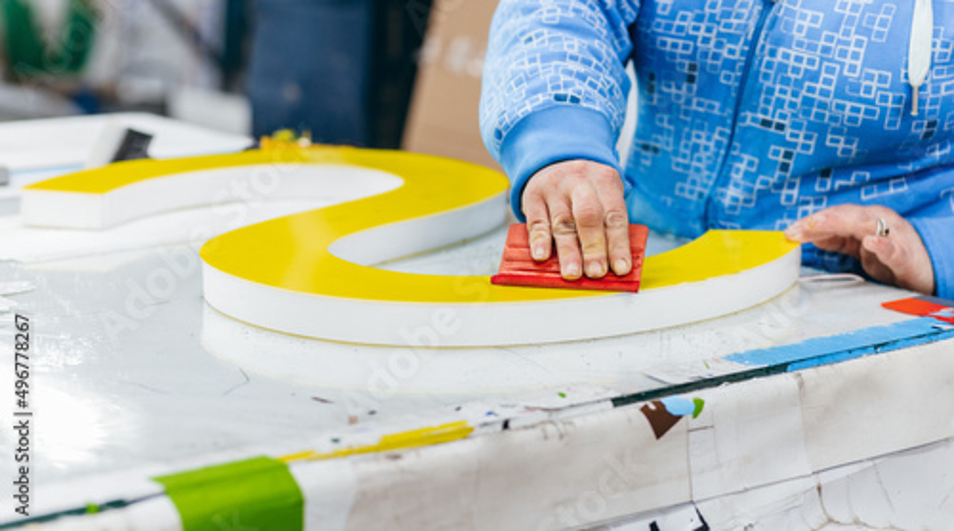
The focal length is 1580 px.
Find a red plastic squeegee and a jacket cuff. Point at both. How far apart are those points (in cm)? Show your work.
Red plastic squeegee: at (550, 268), depth ≈ 113.5 cm
Jacket cuff: at (556, 146), depth ≈ 120.5 cm
Offset in the image plane ≈ 9.3 cm
Depth offset = 120.5 − 113.5 = 7.0 cm
Straight-line distance = √(offset in the image plane² + depth offset²) = √(9.3² + 7.0²) = 11.6 cm
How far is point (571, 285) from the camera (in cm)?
111.1
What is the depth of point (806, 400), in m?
1.04
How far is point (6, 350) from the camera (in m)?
1.05
